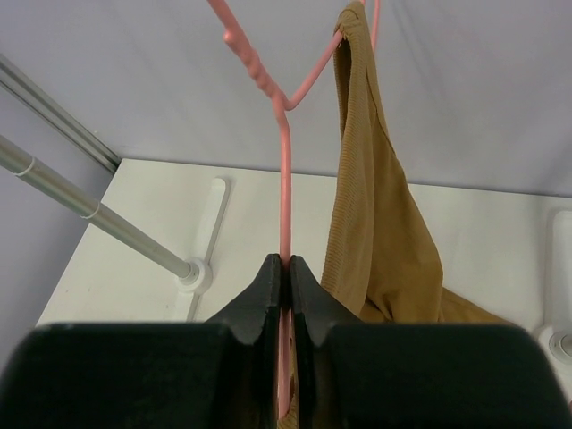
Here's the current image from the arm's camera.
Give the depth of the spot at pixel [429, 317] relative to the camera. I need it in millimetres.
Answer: ~408 mm
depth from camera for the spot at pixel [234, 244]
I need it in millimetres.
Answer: ~601 mm
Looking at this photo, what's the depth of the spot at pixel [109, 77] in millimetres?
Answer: ~514 mm
